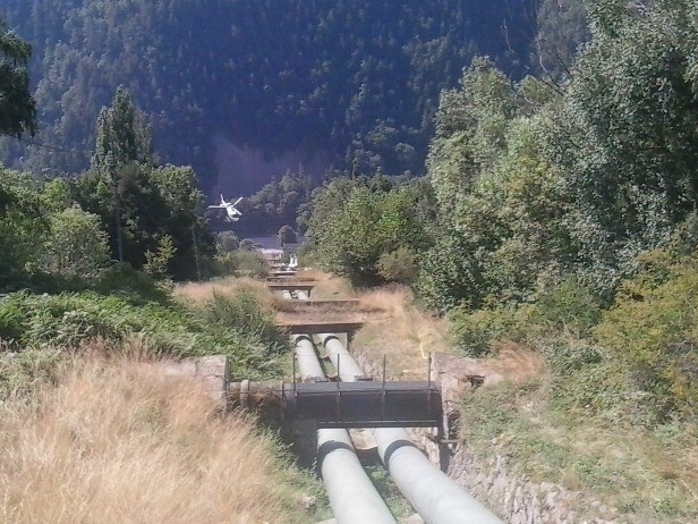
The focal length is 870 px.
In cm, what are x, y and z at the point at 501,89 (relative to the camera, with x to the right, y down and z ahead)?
(639, -729, 3700)

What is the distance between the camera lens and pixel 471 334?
568 inches

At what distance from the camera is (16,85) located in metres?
22.7

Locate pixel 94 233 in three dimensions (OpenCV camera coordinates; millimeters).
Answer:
(-10007, -1136, 33580)

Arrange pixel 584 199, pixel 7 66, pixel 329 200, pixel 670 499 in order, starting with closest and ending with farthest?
pixel 670 499
pixel 584 199
pixel 7 66
pixel 329 200

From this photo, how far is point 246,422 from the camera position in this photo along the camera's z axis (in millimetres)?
10329

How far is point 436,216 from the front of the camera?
35.2m

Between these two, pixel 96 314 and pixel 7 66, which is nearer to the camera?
pixel 96 314

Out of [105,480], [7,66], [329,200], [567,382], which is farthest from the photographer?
[329,200]

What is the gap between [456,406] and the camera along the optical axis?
11222 millimetres

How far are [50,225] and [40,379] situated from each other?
21160 millimetres

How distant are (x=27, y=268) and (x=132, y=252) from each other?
2421cm

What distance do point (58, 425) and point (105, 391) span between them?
1.38 metres

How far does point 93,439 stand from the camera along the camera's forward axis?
280 inches

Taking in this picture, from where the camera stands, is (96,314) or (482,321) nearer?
(96,314)

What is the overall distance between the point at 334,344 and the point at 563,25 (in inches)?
1056

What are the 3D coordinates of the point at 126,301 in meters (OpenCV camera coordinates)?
(-4.54, 0.80, 17.45)

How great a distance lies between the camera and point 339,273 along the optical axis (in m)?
39.5

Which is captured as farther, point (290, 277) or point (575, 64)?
point (290, 277)

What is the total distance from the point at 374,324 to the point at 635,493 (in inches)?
603

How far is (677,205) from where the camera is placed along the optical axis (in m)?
12.3

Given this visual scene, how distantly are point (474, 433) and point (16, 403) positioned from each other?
536 cm

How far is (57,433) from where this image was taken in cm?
681
